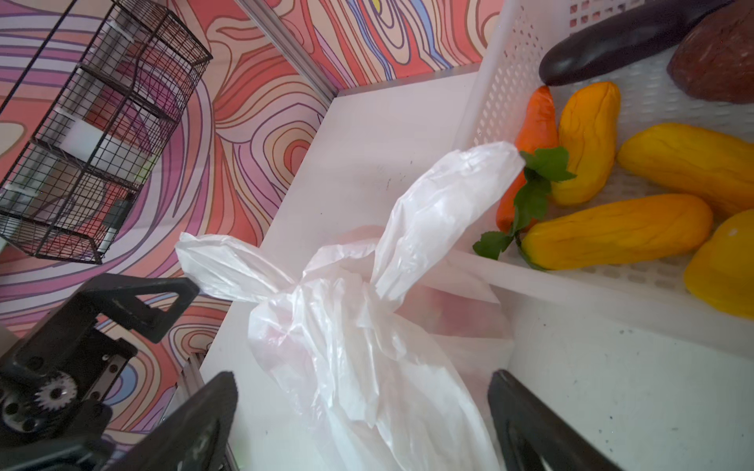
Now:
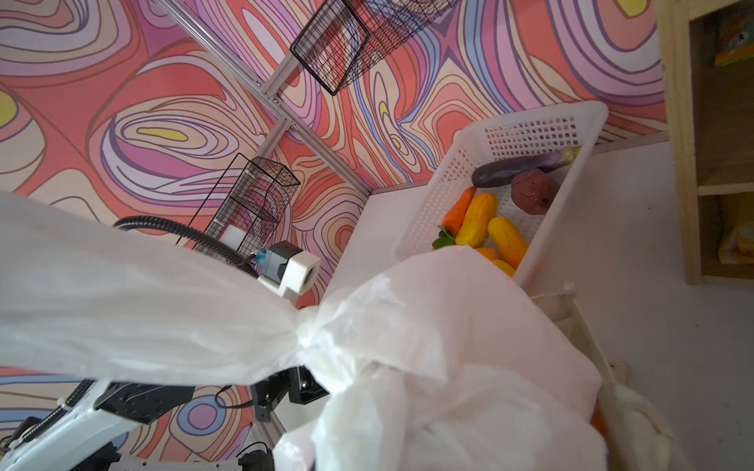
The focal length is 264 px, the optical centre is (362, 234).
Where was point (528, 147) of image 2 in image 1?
[614, 7]
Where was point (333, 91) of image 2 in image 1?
out of view
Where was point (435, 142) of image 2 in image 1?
[440, 0]
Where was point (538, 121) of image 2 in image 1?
out of view
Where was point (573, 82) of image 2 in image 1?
out of view
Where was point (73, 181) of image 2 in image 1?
out of view
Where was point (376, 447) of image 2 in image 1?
moved
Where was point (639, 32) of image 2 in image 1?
out of view
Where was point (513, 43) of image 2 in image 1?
out of view
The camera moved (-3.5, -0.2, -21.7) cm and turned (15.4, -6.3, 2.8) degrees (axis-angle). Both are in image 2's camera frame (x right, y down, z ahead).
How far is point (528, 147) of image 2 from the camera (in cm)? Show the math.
Same point in image 1: (614, 7)
Lens distortion: small, but non-square pixels can throw off triangulation
Estimated depth ≈ 53.0 cm
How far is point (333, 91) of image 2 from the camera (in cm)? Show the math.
Same point in image 1: out of view, so can't triangulate
Estimated depth ≈ 44.2 cm
